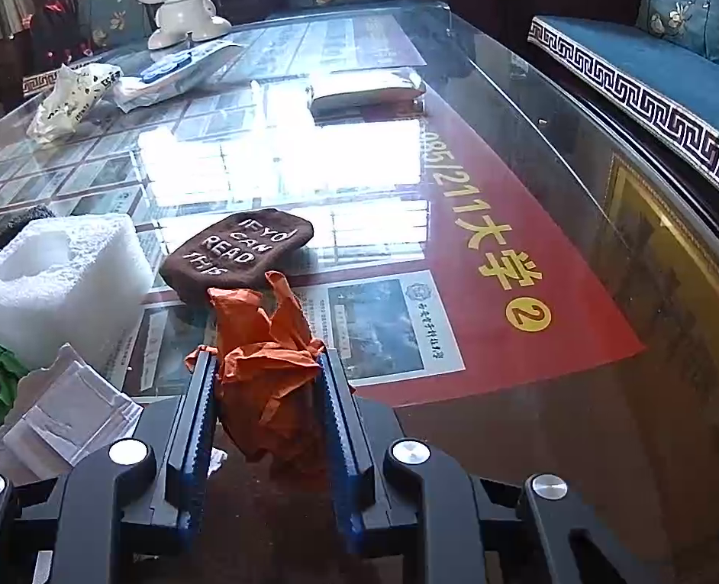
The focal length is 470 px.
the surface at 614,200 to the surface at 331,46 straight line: 59.5 cm
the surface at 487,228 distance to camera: 28.8 cm
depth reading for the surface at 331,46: 72.6 cm
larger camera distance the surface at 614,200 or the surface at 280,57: The surface at 280,57
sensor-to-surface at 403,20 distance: 89.6 cm
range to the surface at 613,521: 14.5 cm
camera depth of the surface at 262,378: 11.6 cm
